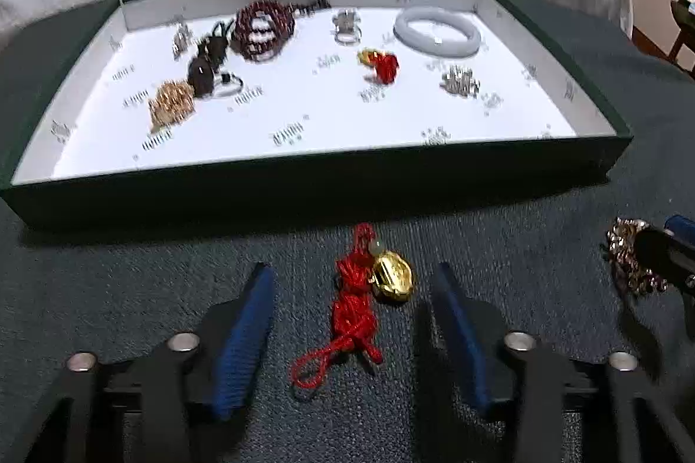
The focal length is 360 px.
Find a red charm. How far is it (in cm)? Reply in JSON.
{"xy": [351, 315], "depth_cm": 11.6}
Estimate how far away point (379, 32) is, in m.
0.26
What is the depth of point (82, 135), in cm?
17.0
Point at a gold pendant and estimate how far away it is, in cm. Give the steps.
Position in the image: (390, 278)
Opposite edges: (373, 271), (412, 281)
Size in the image = sqrt((412 - 373)^2 + (281 - 271)^2) = 40 px
Real size: about 1.5 cm
Depth = focal length * real size / size in the image = 360 * 1.5 / 40 = 13.5 cm
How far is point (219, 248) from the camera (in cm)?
13.8
